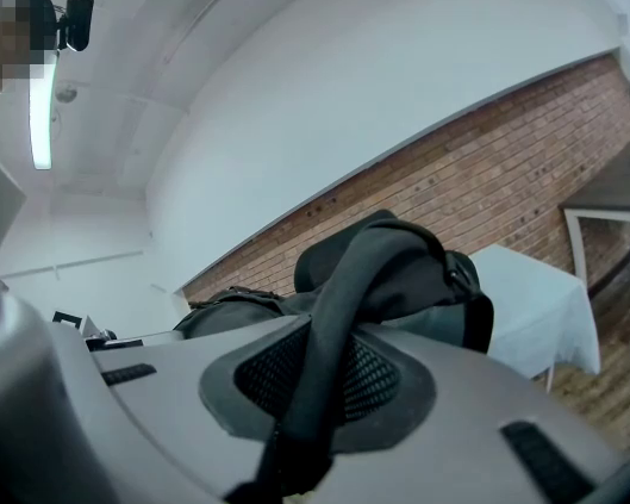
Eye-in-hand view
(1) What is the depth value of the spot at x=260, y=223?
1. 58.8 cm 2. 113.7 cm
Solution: 2. 113.7 cm
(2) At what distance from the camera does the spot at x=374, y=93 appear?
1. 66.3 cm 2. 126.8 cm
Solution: 1. 66.3 cm
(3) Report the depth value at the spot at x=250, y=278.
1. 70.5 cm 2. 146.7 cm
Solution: 2. 146.7 cm
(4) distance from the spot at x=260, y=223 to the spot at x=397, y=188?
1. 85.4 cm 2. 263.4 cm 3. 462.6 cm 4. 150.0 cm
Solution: 1. 85.4 cm
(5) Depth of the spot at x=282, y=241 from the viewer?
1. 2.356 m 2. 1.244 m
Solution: 2. 1.244 m
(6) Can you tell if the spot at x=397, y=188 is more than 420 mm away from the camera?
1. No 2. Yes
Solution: 2. Yes
